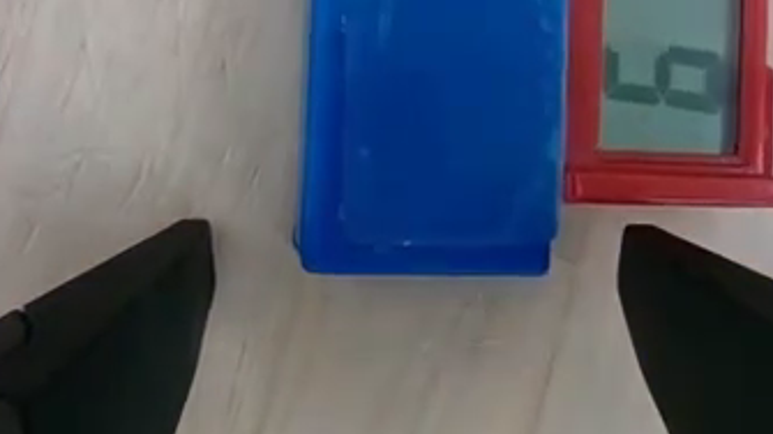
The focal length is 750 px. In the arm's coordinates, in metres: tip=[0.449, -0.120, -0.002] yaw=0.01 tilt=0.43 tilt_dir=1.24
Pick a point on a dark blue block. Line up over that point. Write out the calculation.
Dark blue block: pixel (434, 107)
Going straight down, the gripper lands at: (410, 253)
Offset right in the picture ≈ 0.000 m
Offset up in the picture ≈ 0.021 m
Picture right, in the arm's axes = (cos(yaw), sin(yaw)) = (cos(0.01), sin(0.01)) = (1.000, 0.010)
Picture up, in the arm's axes = (-sin(yaw), cos(yaw)) = (-0.010, 1.000)
Move = offset right · picture right + offset up · picture up = 0.000 · (1.000, 0.010) + 0.021 · (-0.010, 1.000) = (0.000, 0.021) m
New position = tip + move = (0.449, -0.120) + (0.000, 0.021) = (0.449, -0.099) m
Length of the move = √(0.000² + 0.021²) = 0.021 m
Lined up already (within 0.02 m)? 0.021 ≥ 0.02, so no
